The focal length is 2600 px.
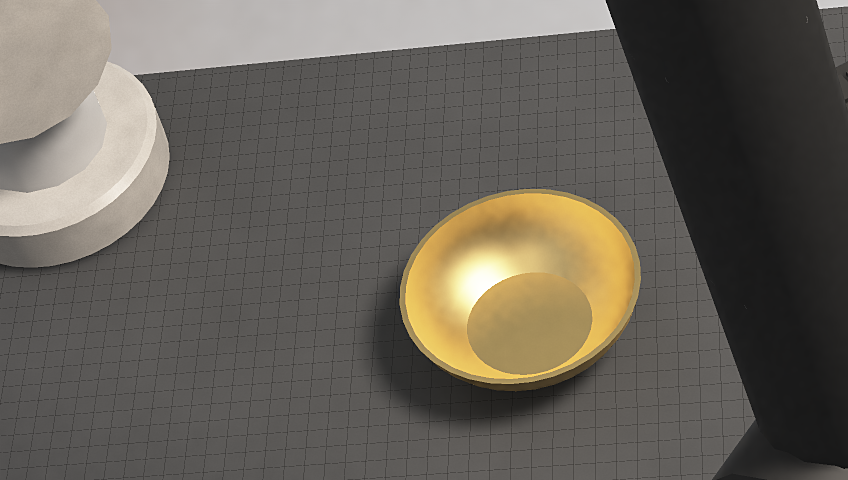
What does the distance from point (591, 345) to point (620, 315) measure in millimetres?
21

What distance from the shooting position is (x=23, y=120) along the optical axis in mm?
1313

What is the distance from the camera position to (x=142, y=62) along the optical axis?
7.810ft

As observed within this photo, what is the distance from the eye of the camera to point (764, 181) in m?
0.891

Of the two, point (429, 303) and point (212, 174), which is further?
point (212, 174)

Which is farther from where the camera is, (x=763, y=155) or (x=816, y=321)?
(x=816, y=321)

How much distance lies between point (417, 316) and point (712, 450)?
162 mm

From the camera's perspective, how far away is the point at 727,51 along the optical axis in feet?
2.784

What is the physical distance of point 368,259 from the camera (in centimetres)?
135.3

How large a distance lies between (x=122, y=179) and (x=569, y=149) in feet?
0.778

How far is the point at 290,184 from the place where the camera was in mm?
1395

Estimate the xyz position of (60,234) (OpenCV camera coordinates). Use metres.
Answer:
(-0.191, -0.003, 1.367)

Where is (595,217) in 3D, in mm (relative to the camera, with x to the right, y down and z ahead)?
(86, -11, 1301)

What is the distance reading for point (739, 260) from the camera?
923 mm

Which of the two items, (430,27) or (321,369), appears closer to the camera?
(321,369)

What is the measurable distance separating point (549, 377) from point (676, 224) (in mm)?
136

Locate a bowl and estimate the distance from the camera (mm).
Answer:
(520, 289), 1317 mm

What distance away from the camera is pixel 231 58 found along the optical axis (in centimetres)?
236.3
